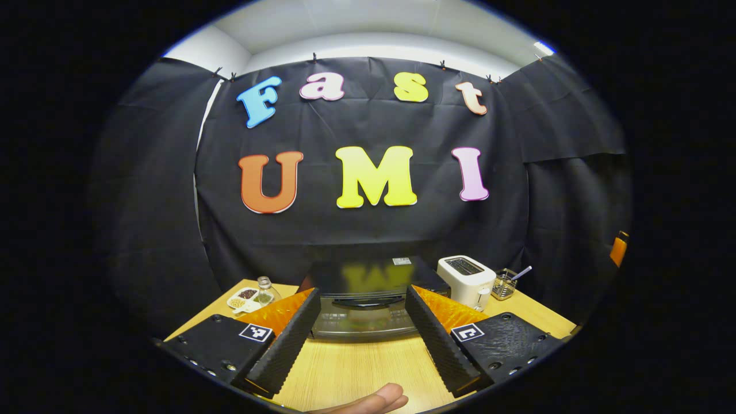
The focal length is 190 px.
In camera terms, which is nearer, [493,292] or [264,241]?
[493,292]

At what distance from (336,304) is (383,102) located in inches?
36.93

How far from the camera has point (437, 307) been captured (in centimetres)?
9.9

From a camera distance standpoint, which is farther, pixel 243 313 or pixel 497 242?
pixel 497 242

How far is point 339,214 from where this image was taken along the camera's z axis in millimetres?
725

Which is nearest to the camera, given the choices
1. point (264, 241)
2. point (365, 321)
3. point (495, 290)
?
point (365, 321)

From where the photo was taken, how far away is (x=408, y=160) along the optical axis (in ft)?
2.449

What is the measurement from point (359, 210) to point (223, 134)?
2.696ft

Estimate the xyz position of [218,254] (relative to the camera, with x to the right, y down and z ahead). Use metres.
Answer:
(-0.715, 0.242, 0.657)

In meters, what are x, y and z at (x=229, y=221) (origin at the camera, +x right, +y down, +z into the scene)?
(-0.610, 0.054, 0.659)

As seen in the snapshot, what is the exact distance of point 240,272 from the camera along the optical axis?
691mm

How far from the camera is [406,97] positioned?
77.4cm

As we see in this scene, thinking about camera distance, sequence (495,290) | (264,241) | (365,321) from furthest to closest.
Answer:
(264,241)
(495,290)
(365,321)

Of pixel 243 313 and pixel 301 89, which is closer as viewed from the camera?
pixel 243 313

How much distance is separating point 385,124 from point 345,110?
202mm

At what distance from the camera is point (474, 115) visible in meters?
0.759

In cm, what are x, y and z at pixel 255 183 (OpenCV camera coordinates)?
(-47.3, -13.3, 68.0)

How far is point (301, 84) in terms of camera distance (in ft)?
2.302

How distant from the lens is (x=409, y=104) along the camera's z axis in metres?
0.767

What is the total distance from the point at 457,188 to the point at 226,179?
1.044m

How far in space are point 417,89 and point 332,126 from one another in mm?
548

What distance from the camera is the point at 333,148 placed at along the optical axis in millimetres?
737

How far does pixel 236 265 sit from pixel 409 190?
0.900 meters
